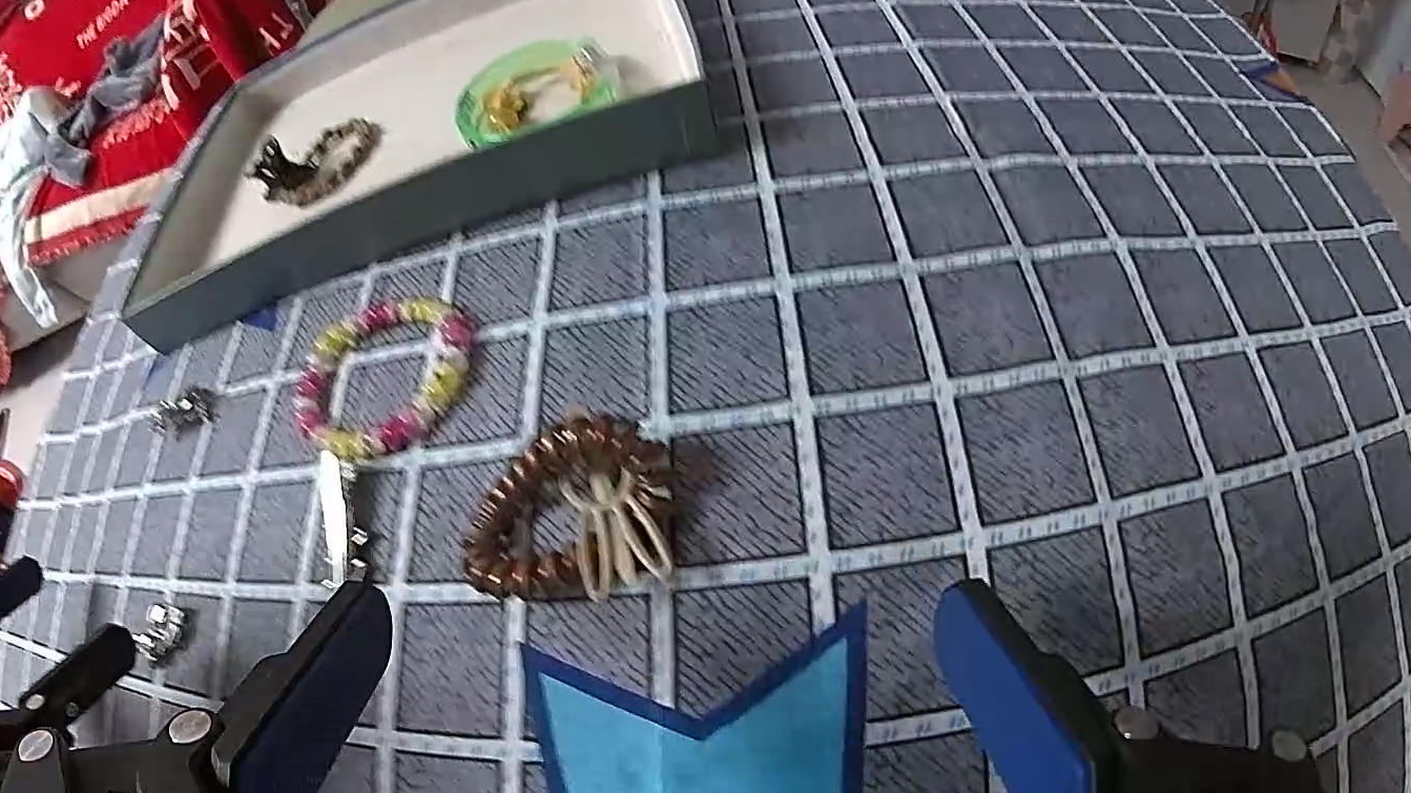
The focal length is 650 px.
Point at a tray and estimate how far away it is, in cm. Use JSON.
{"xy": [213, 248], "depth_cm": 28.7}
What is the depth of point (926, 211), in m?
0.194
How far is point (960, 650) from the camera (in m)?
0.092
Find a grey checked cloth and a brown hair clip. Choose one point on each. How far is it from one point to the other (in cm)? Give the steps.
Grey checked cloth: at (1031, 300), depth ~ 17.0 cm
Brown hair clip: at (599, 466), depth ~ 16.0 cm
Gap across the image ~ 13.5 cm
Depth gap = 17.0 - 16.0 = 1.0 cm
Total distance = sqrt(gap across the image**2 + depth gap**2) = sqrt(13.5**2 + 1.0**2) = 13.5 cm
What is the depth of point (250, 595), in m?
0.181
